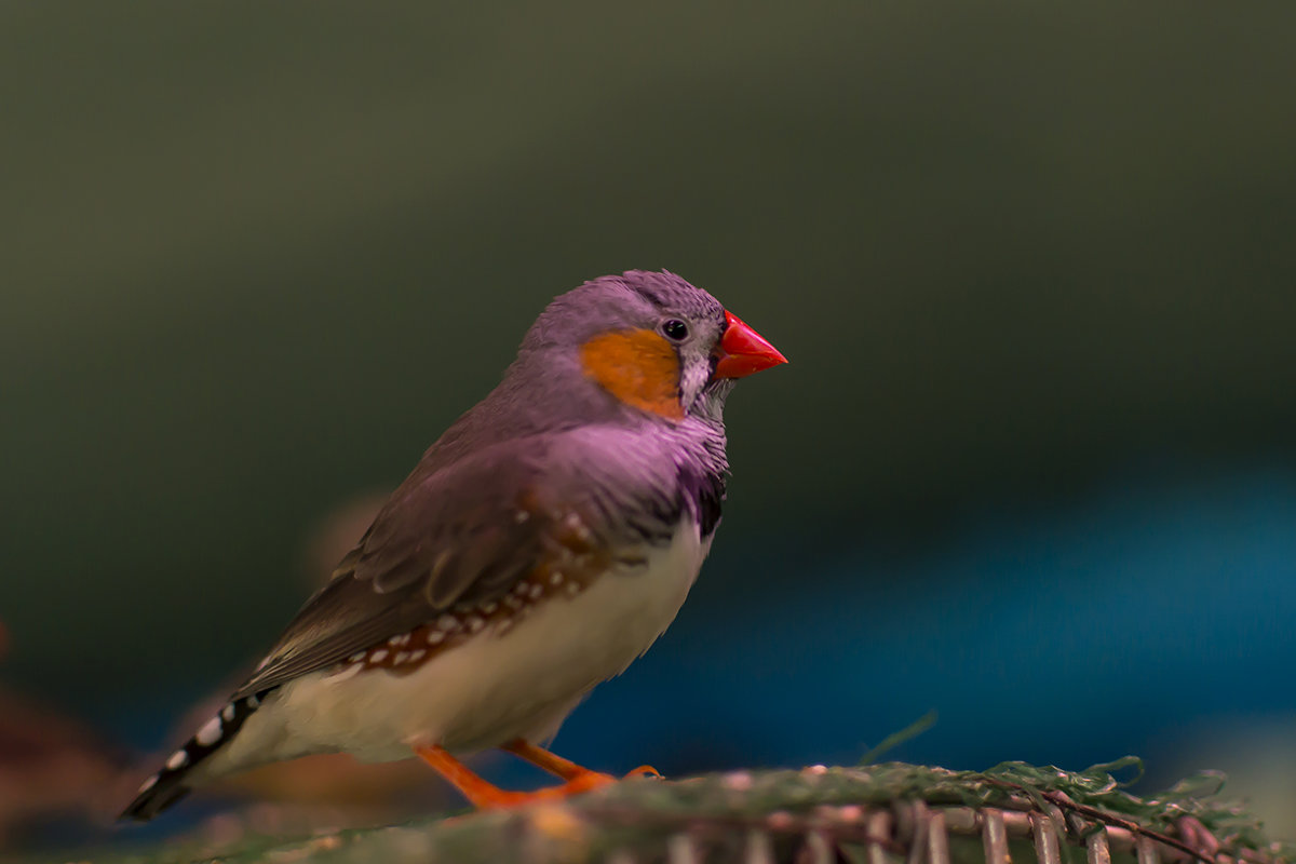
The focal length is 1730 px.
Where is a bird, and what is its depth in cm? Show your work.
Location: (511, 556)
Edges: (143, 820), (739, 323)
Span in the image = sqrt((739 - 143)^2 + (820 - 323)^2) = 776 px
Real span: about 9.3 cm
Depth = focal length * real span / span in the image = 1730 * 9.3 / 776 = 20.7 cm
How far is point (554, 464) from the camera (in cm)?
20.2
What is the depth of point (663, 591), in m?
0.204
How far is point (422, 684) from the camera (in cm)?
20.3
